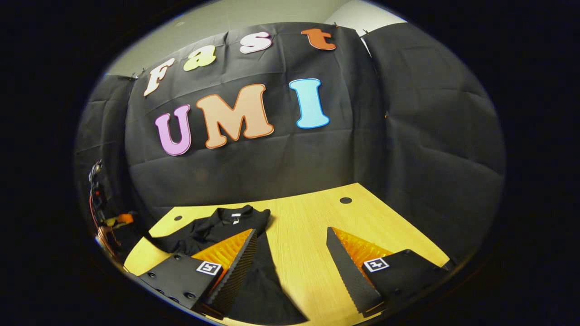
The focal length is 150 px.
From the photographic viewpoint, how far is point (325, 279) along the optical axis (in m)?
0.239

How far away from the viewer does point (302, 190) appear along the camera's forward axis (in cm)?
76.5

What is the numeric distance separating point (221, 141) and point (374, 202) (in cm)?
74.9

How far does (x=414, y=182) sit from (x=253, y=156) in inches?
36.84

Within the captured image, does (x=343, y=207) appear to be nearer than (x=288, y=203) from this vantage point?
Yes

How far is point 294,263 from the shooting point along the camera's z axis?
30.1cm

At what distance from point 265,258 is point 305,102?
28.33 inches

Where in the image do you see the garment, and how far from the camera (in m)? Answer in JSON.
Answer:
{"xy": [213, 228], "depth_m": 0.448}

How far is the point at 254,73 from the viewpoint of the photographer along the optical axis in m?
0.559

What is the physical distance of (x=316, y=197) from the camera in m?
0.648

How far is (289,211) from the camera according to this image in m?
0.561

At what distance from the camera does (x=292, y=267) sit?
11.36 inches

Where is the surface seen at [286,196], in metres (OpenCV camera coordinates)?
(0.000, 0.110, 0.771)

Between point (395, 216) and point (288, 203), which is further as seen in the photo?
point (288, 203)

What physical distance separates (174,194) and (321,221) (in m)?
0.835

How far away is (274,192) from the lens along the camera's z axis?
0.763 metres

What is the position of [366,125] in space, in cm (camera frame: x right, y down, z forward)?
(43.0, -32.0, 68.0)
